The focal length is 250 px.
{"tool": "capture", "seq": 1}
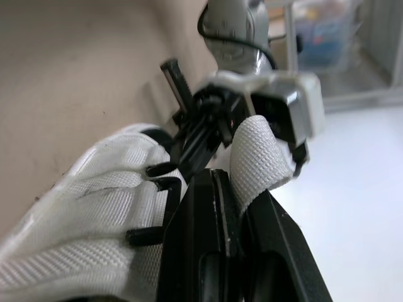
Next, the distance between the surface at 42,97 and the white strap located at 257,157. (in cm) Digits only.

13.5

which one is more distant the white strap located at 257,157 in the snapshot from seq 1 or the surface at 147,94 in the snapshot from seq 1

surface at 147,94 in the snapshot from seq 1

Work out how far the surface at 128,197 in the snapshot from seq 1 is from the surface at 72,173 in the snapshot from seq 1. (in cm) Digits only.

4.6

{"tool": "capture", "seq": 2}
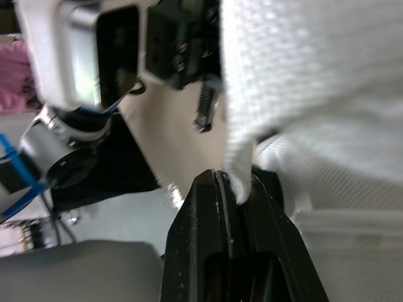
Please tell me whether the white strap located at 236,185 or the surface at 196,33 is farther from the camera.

surface at 196,33

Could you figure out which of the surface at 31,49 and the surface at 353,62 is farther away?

surface at 31,49

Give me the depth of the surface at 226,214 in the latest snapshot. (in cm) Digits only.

6.4

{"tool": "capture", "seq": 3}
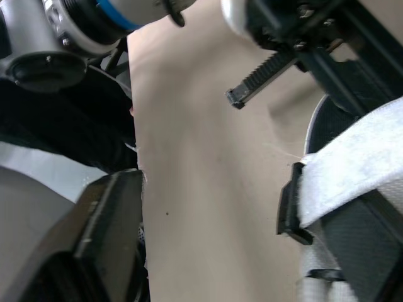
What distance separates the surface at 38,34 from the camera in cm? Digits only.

18.2

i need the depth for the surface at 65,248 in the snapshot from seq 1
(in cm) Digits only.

8.0

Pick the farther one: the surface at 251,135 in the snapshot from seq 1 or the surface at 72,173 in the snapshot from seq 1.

surface at 72,173 in the snapshot from seq 1

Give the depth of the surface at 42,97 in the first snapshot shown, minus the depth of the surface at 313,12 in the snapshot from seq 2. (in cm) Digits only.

6.9

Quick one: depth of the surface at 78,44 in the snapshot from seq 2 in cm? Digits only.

9.5

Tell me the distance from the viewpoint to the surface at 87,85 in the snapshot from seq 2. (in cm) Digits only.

10.3

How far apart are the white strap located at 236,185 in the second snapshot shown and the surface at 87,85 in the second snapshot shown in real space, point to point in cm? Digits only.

7.7

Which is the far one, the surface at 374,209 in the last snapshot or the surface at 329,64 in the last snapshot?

surface at 329,64 in the last snapshot

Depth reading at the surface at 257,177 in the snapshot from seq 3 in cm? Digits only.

18.3

